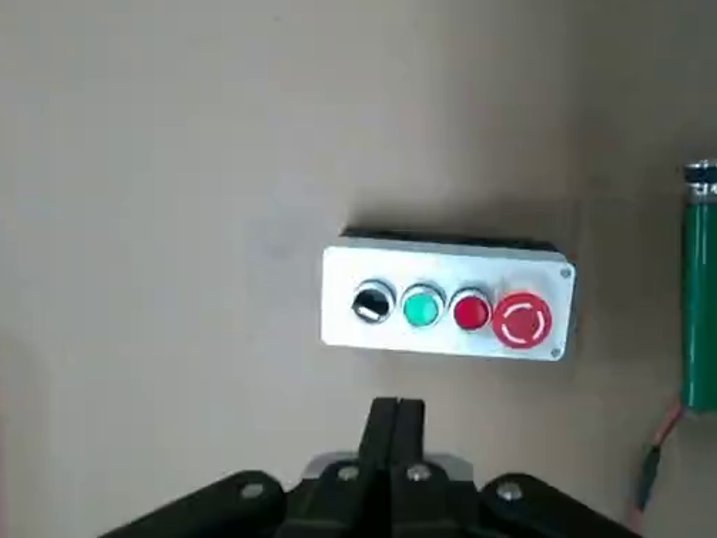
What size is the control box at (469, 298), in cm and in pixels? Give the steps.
Actual size ≈ 17.1 cm
Edge pixels: (321, 288), (571, 306)
Size in pixels = sqrt((571 - 321)^2 + (306 - 288)^2) = 251 px
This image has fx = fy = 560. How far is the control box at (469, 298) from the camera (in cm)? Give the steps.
Distance from the camera = focal length * actual size / size in pixels = 560 * 17.1 / 251 = 38.2 cm
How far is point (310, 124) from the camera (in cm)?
41.8
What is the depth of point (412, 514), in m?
0.102
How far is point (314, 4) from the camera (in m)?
0.398
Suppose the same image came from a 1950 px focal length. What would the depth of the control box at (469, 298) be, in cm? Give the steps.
Distance from the camera = focal length * actual size / size in pixels = 1950 * 17.1 / 251 = 132.8 cm
